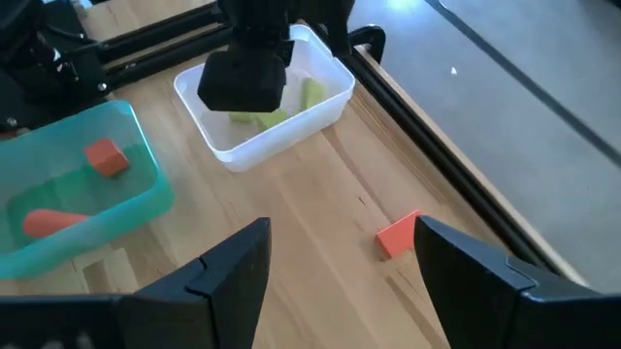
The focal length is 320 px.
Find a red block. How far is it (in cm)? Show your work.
Position in the image: (395, 237)
Edges: (395, 222), (411, 249)
Apparent size = sqrt((411 - 395)**2 + (249 - 222)**2) = 31 px
True size ~ 3.4 cm
Depth = focal length * true size / apparent size = 320 * 3.4 / 31 = 35.1 cm
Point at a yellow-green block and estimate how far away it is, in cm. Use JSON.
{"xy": [313, 90], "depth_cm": 44.9}
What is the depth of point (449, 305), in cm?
8.3
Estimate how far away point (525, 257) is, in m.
0.35
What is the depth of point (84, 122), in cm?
34.6
